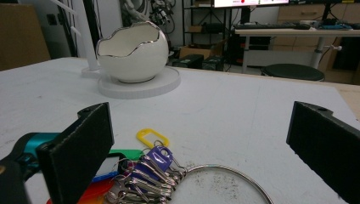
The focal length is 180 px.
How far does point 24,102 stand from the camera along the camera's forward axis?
323mm

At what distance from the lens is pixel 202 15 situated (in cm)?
324.2

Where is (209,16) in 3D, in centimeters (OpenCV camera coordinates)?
(53.8, -149.9, 320.6)

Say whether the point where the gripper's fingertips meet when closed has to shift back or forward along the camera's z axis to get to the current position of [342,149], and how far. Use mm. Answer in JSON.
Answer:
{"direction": "back", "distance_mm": 50}

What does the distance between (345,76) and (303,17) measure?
71.9cm

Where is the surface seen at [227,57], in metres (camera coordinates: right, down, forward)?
(0.663, -0.626, 2.557)

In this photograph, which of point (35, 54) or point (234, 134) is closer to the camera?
point (234, 134)

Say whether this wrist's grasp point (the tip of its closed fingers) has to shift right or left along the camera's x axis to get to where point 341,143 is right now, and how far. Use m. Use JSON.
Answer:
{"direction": "right", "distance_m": 0.047}

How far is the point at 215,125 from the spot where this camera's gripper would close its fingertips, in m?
0.13

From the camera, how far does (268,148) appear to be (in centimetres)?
19.4

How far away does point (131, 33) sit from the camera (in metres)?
0.39

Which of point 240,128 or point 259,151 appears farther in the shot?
point 240,128

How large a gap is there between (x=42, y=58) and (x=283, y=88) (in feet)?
6.10

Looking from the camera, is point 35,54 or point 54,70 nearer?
point 54,70

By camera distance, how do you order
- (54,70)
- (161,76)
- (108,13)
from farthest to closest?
(108,13) → (54,70) → (161,76)

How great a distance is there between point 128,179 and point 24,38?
1809 millimetres

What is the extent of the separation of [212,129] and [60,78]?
1.344ft

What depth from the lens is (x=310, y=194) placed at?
0.15m

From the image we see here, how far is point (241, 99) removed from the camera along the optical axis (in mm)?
295

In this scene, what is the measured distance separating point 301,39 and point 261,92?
190.6 cm

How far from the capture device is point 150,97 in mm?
317

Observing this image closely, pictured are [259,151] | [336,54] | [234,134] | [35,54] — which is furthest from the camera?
[336,54]

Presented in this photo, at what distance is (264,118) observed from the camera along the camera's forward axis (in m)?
0.24

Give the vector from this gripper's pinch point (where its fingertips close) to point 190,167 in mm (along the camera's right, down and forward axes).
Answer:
(2, 53, 64)

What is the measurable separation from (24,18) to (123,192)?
6.003ft

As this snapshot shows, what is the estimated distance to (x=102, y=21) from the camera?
2164 mm

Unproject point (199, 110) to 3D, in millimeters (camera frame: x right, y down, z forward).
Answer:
(30, 12, 267)
